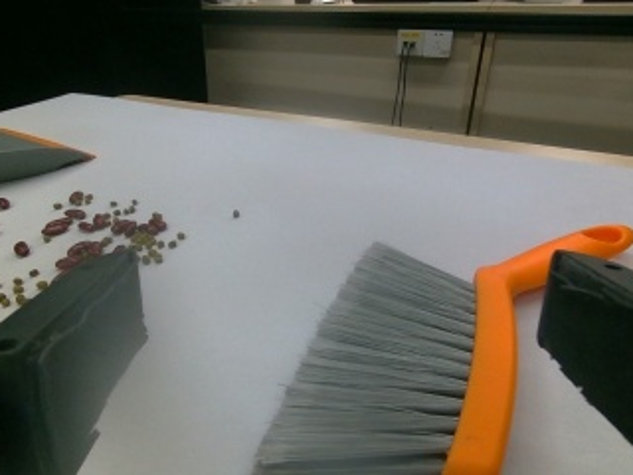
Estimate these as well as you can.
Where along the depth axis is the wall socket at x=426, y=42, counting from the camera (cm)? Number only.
137.9
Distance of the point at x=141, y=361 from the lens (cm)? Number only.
18.6
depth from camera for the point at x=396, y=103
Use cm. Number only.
151.1
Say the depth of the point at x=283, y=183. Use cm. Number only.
35.1
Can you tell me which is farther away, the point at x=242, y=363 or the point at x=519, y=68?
point at x=519, y=68
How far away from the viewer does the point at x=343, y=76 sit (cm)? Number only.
155.5
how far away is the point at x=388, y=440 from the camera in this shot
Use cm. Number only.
15.4
